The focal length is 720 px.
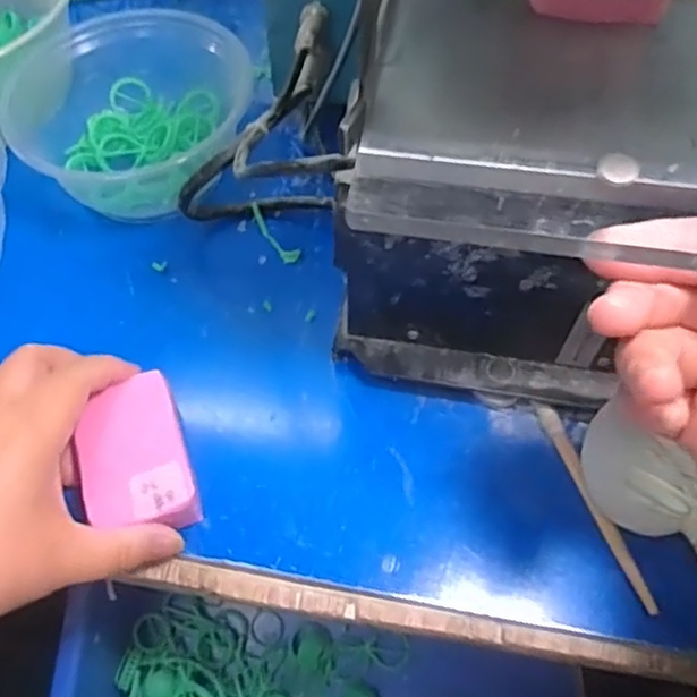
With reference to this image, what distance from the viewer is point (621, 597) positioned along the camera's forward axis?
301mm

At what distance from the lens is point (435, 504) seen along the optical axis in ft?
1.05

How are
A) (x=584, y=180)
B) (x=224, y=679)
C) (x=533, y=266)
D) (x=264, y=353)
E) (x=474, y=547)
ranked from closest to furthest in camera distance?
(x=584, y=180)
(x=533, y=266)
(x=474, y=547)
(x=264, y=353)
(x=224, y=679)

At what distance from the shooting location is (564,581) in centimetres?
30.5

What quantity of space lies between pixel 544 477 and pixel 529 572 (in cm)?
4.3

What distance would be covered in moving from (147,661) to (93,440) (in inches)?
6.72

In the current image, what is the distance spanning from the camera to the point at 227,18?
50.7 cm

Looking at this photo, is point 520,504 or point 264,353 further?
point 264,353

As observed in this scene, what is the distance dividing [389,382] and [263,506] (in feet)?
0.28

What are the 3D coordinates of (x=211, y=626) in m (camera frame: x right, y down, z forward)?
(-0.082, 0.164, 0.423)

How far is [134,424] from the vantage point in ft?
1.03

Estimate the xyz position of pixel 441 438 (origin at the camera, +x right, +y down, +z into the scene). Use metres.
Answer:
(0.042, 0.041, 0.336)

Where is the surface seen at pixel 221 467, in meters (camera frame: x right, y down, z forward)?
(-0.059, 0.055, 0.329)

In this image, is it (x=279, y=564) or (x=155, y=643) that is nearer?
(x=279, y=564)

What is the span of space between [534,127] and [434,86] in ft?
0.11

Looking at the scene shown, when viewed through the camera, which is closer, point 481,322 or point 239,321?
point 481,322

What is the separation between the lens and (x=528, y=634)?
0.30m

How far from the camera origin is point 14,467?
0.26m

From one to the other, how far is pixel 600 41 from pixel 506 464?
6.97 inches

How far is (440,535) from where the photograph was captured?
31.2 cm

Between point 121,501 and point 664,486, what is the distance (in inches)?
8.53

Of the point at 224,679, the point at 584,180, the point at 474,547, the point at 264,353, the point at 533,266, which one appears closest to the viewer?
the point at 584,180

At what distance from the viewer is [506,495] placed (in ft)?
1.06
